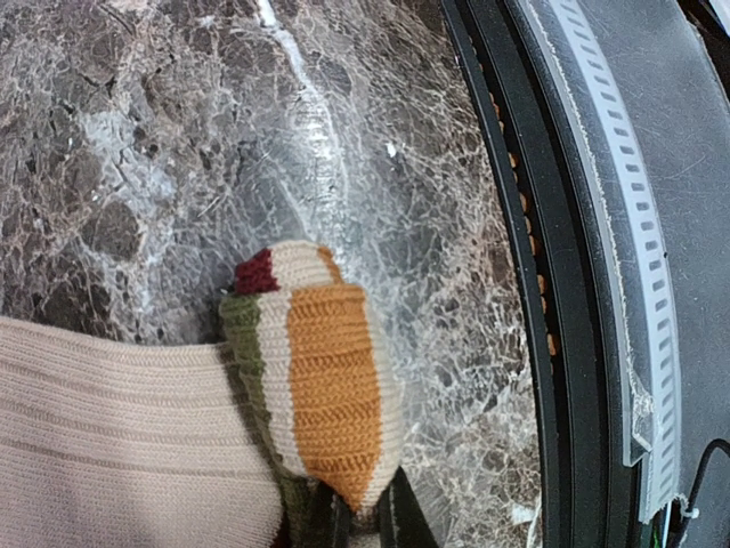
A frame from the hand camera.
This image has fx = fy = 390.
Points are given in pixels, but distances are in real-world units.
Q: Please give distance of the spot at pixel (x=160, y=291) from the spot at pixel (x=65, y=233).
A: 33 mm.
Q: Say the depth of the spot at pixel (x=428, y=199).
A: 126 mm.
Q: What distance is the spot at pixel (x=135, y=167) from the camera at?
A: 95 mm.
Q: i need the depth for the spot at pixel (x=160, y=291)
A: 94 mm.
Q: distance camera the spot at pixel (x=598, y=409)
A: 145 mm.
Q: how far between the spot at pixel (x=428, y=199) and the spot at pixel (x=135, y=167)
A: 91 mm.
